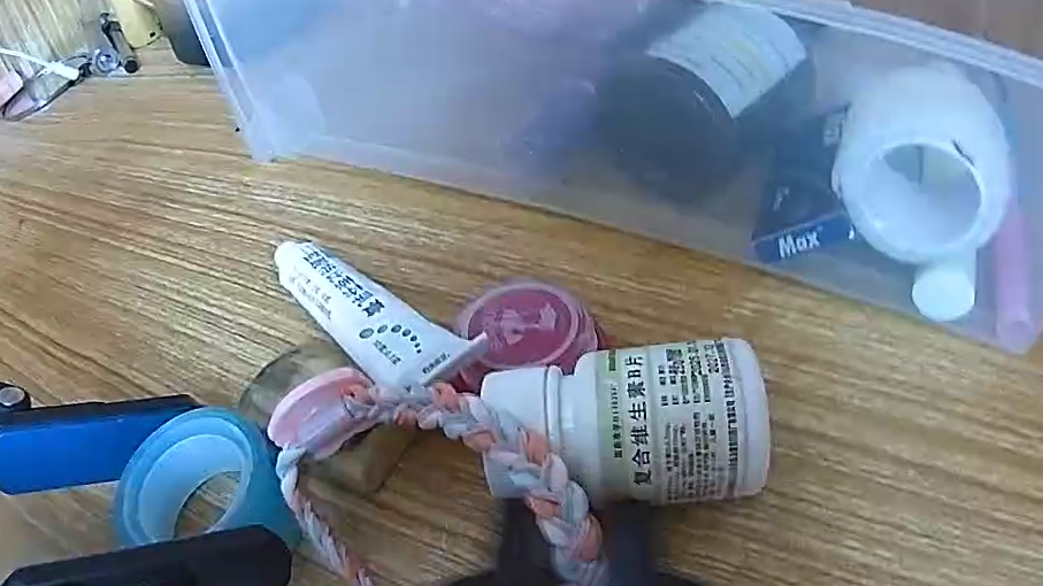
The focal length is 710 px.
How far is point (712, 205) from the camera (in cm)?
16.2
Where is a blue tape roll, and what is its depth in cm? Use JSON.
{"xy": [202, 445], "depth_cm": 13.4}
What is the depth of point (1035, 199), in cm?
11.4
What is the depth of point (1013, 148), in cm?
10.9
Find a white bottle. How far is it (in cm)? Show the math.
Position in the image: (662, 423)
Opposite edges: (619, 351), (634, 499)
Size in the image = sqrt((634 - 619)^2 + (499 - 351)^2) = 149 px
Physical size ≈ 2.6 cm
Distance from the camera = focal length * physical size / size in the image = 710 * 2.6 / 149 = 12.4 cm
